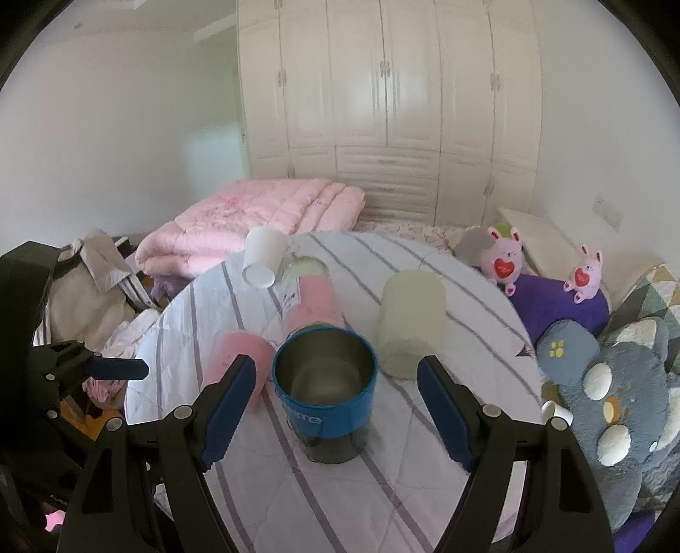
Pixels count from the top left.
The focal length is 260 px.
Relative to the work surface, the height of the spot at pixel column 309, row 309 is 6.0 centimeters.
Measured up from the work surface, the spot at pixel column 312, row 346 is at 9.2 centimeters.
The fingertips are 12.6 centimeters off the work surface.
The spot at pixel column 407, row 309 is 5.9 centimeters above the work surface.
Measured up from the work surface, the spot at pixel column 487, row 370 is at 0.0 centimeters.
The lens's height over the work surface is 23.4 centimeters.
